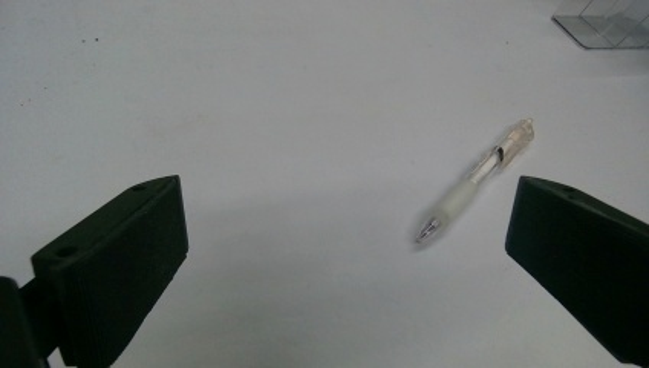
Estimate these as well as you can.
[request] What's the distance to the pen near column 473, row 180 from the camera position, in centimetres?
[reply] about 21.1 centimetres
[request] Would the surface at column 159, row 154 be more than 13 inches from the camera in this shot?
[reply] no
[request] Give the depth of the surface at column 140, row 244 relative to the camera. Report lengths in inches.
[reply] about 2.7 inches
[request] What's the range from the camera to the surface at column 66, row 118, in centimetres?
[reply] about 18.2 centimetres
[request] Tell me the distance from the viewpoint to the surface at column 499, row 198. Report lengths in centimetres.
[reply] about 20.8 centimetres
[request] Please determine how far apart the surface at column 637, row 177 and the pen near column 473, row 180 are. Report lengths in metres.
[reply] about 0.142 metres
